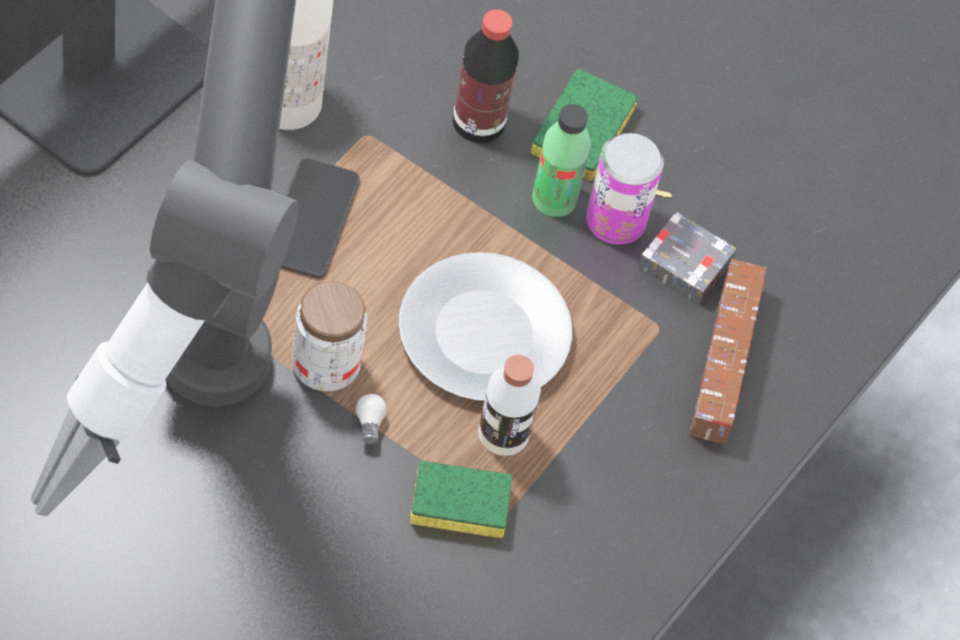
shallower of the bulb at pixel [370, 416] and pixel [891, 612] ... bulb at pixel [370, 416]
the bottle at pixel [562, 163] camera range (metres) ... 3.1
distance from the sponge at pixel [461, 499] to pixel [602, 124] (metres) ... 0.5
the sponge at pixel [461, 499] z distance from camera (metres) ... 3.0
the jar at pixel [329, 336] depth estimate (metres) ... 3.0
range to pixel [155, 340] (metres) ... 2.4
